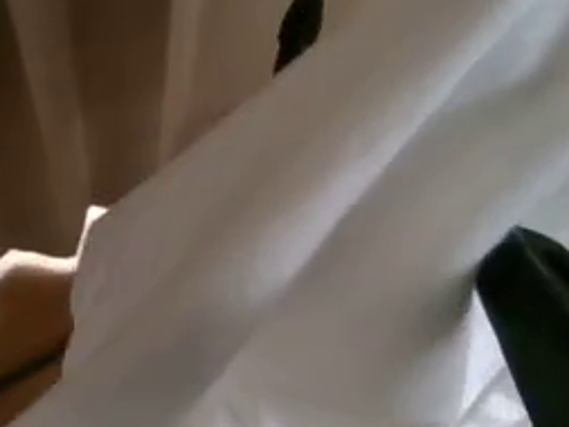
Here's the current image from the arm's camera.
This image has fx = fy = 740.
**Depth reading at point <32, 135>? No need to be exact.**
Approximately 38 inches.

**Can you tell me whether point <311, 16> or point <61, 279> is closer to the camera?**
Point <311, 16>.

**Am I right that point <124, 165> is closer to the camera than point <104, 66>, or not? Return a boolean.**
False

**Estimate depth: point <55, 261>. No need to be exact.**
Approximately 55 inches.

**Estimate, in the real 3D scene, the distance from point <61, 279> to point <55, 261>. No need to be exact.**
Approximately 2 inches.

